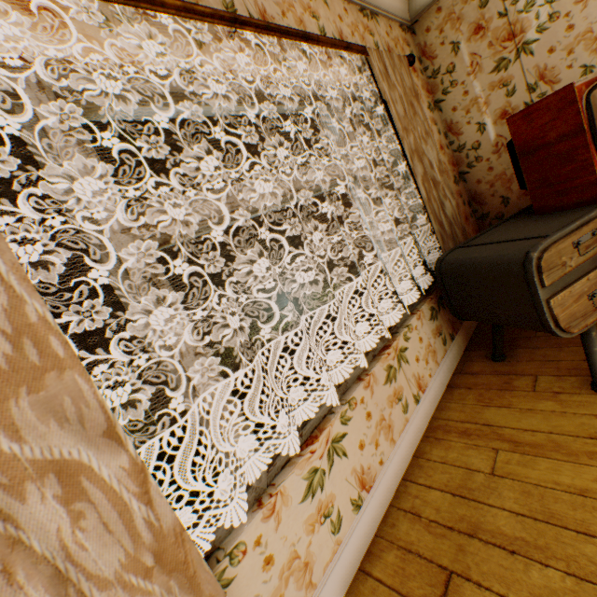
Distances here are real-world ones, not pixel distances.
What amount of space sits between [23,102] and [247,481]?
1.56 meters

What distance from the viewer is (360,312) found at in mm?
17828

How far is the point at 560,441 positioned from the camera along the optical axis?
5.03ft

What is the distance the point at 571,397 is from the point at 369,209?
5.57ft

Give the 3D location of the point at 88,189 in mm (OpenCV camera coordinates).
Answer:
(-704, -364, 1000)

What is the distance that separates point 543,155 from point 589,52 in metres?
1.61

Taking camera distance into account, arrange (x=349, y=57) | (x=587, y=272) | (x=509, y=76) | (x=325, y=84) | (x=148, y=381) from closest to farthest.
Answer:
(x=587, y=272), (x=325, y=84), (x=349, y=57), (x=509, y=76), (x=148, y=381)

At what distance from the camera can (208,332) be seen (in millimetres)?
37312

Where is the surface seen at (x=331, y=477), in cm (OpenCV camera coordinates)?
(16, 84, 141)

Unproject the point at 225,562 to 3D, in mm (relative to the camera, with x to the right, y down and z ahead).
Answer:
(-253, 911, 1032)

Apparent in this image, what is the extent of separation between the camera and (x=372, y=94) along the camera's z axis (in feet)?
8.10

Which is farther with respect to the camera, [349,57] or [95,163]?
[349,57]

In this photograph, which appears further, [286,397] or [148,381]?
[148,381]

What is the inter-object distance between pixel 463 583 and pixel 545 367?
149 centimetres

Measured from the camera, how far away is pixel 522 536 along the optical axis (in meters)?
1.24

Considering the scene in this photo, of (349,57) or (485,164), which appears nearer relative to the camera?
(349,57)

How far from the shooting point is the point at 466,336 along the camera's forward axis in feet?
9.01

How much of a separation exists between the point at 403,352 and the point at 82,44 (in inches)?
84.0

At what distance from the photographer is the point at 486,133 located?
3104mm

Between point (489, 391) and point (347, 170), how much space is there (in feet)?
5.94

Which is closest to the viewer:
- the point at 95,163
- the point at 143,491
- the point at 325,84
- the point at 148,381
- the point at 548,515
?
the point at 143,491

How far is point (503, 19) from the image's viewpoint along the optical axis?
268 centimetres

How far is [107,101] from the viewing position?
1.12 metres
